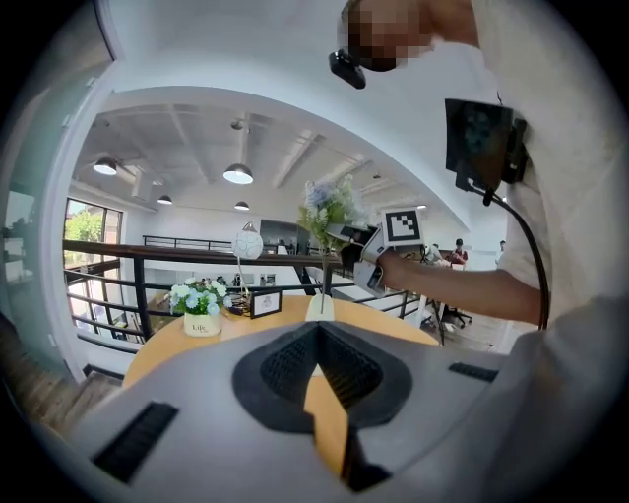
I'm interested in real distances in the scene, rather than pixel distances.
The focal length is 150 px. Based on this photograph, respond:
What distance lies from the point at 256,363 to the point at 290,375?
30mm

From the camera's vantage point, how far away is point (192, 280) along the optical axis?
1.342 ft

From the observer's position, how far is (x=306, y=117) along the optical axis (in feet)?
2.903

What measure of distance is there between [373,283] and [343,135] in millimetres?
1265

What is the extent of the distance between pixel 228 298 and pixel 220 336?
126mm

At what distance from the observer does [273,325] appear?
0.549 m

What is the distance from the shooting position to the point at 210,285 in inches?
16.11

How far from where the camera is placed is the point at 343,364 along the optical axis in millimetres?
72

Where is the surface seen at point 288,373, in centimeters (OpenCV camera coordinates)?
(-1.4, 6.6, 6.7)

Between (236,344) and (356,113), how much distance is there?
5.269 ft

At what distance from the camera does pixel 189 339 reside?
12.57 inches

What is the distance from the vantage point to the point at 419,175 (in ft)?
4.351

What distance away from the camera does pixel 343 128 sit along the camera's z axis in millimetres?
937

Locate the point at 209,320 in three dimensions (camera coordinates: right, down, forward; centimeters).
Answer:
(-33.0, 21.7, 38.5)

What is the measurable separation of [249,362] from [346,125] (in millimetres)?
1396

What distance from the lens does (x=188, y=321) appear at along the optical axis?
13.90 inches

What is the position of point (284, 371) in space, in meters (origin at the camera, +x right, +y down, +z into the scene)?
(-0.015, 0.063, 0.064)
